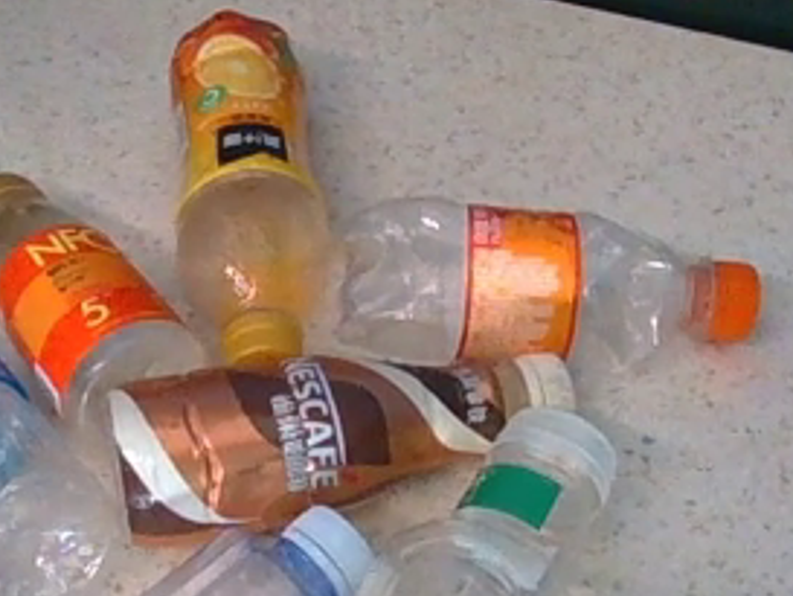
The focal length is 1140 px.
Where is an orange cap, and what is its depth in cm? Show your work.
Position in the image: (730, 283)
Endpoints: (726, 263), (726, 341)
Size in pixels = 341 − 263 = 78 px
True size ≈ 2.9 cm
Depth = focal length × true size ÷ size in pixels = 1140 × 2.9 ÷ 78 = 42.4 cm
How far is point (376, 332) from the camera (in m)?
0.42
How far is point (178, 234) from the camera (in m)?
0.46
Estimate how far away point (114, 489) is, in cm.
38.2
